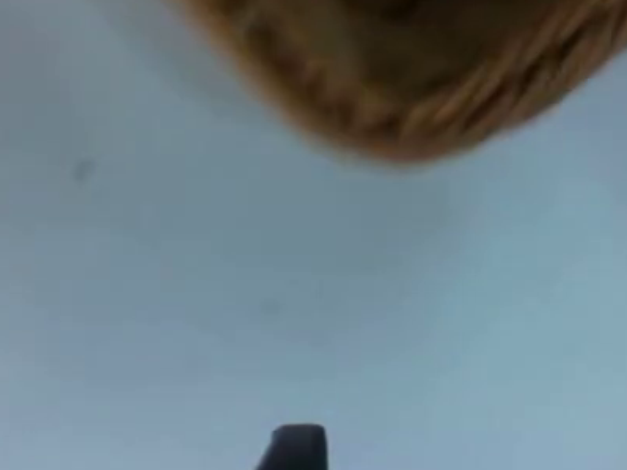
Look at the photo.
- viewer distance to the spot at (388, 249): 25.3 centimeters
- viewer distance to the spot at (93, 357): 24.9 centimeters
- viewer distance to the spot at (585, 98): 25.3 centimeters
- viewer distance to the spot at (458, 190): 25.3 centimeters
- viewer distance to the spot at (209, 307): 25.0 centimeters
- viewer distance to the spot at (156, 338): 25.0 centimeters
